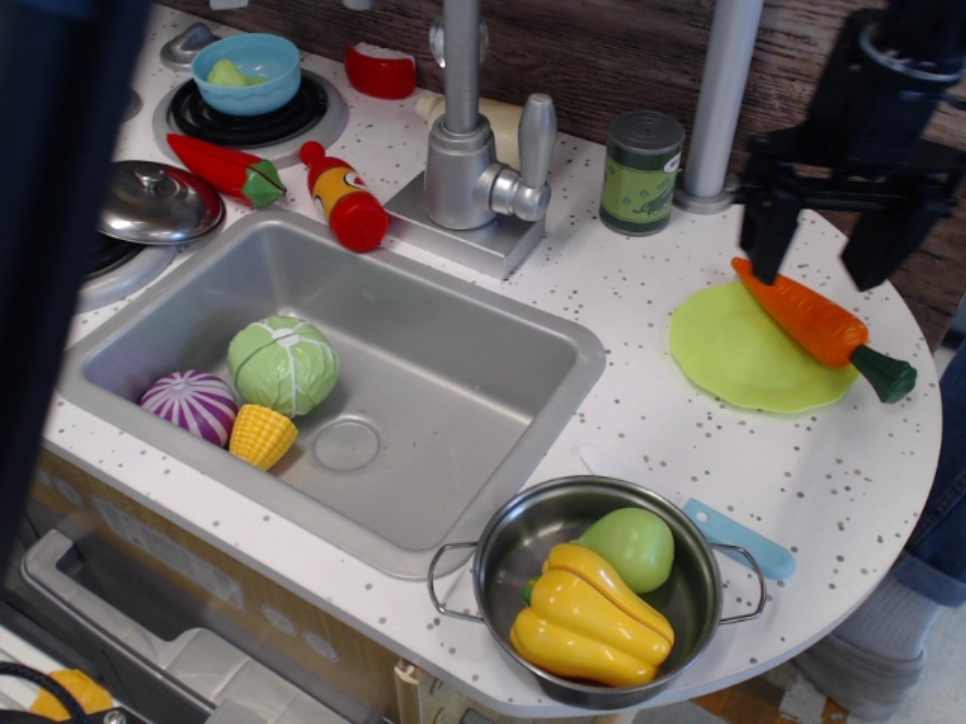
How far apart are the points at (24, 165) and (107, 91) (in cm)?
1.6
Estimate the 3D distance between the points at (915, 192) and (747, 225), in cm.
6.9
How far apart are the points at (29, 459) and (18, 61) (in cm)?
7.1
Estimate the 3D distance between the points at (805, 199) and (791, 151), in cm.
2.2
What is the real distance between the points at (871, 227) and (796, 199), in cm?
6.1
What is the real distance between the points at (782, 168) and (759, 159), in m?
0.01
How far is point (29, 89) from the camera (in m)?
0.13
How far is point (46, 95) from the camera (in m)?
0.13
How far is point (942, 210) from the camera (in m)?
0.40
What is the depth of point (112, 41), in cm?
13.2
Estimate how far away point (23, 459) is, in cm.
16.1
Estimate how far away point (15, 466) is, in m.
0.16
